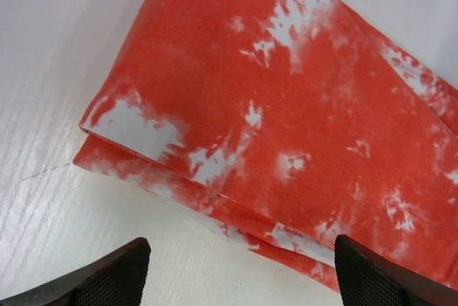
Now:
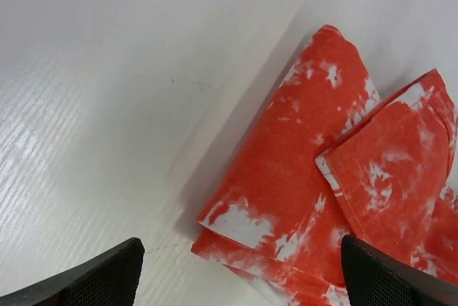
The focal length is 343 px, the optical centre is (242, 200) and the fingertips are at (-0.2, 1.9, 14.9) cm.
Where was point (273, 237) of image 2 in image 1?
[184, 148]
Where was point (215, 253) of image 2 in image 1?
[100, 161]
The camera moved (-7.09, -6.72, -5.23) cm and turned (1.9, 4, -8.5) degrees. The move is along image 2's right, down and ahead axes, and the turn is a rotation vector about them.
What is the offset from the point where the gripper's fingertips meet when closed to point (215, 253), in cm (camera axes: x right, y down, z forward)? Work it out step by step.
Same point in image 1: (100, 161)
Lens distortion: small
Corrected for the turn = (100, 161) rotated by (-1.9, -4, 8.5) degrees = (79, 149)
Parallax in x = 79 - 215 = -136 px
Pixels from centre = 79 - 242 = -163 px
Depth = (focal length * move right - pixels from centre * move ahead) / parallax = (343 * (-7.09) - (-163) * (-5.23)) / (-136) = (-2431.87 - 852.49) / (-136) = -3284.36 / (-136) = 24.1 cm
Right of the camera = (x - centre x) * depth / focal length = (215 - 242) * 24.1 / 343 = -1.9 cm
Down from the camera = (y - centre y) * depth / focal length = (253 - 200) * 24.1 / 343 = 3.7 cm
From the fingertips = (right, down, depth) - fingertips = (-1.9, 3.7, 24.1) - (-0.2, 1.9, 14.9) = (-1.7, 1.8, 9.2) cm
Between the fingers? no
